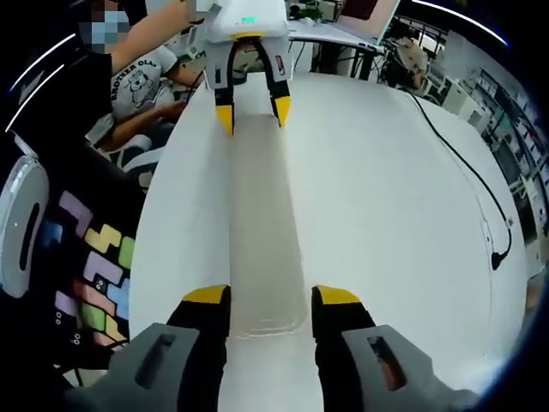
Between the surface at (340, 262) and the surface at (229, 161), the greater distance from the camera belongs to the surface at (229, 161).
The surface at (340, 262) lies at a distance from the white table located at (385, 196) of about 10.3 centimeters.
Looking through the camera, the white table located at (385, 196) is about 19.1 centimeters away.
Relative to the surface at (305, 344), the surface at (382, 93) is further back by 21.3 centimeters.
